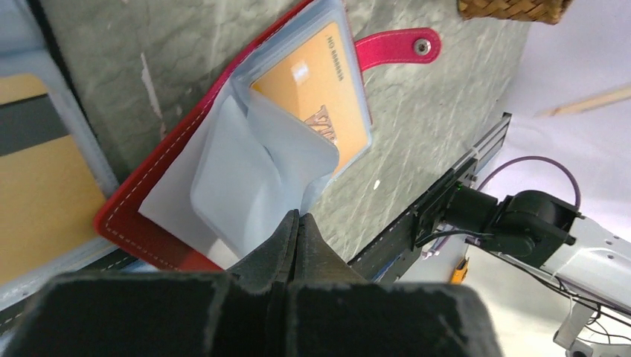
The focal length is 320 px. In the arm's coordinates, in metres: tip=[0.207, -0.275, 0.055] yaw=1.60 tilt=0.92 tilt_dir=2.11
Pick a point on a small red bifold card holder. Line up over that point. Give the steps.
Small red bifold card holder: pixel (145, 233)
Going straight down, the gripper lands at: (275, 204)
Gap right in the image ≈ -0.057 m
Gap up in the image ≈ 0.007 m (as if seen from straight overhead; perspective puts the point's pixel below the landing spot)
Image right, in the arm's axes = (cos(yaw), sin(yaw)) = (cos(1.60), sin(1.60)) = (-0.029, 1.000)
Image up, in the arm's axes = (-sin(yaw), cos(yaw)) = (-1.000, -0.029)
Move = gap right · image right + gap up · image up = -0.057 · (-0.029, 1.000) + 0.007 · (-1.000, -0.029) = (-0.005, -0.057) m
Target = tip + move = (0.207, -0.275) + (-0.005, -0.057) = (0.202, -0.332) m
Length of the move = √((-0.005)² + (-0.057)²) = 0.057 m
Already lined up (within 0.02 m)? 0.057 ≥ 0.02, so no
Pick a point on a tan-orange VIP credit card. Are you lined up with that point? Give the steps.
Tan-orange VIP credit card: pixel (307, 85)
Going straight down, the gripper lands at: (275, 204)
Gap right in the image ≈ 0.030 m
Gap up in the image ≈ 0.053 m
Image right, in the arm's axes = (cos(yaw), sin(yaw)) = (cos(1.60), sin(1.60)) = (-0.029, 1.000)
Image up, in the arm's axes = (-sin(yaw), cos(yaw)) = (-1.000, -0.029)
Move = gap right · image right + gap up · image up = 0.030 · (-0.029, 1.000) + 0.053 · (-1.000, -0.029) = (-0.054, 0.028) m
Target = tip + move = (0.207, -0.275) + (-0.054, 0.028) = (0.153, -0.247) m
Length of the move = √((-0.054)² + 0.028²) = 0.061 m
Lined up (within 0.02 m)? 0.061 ≥ 0.02, so no
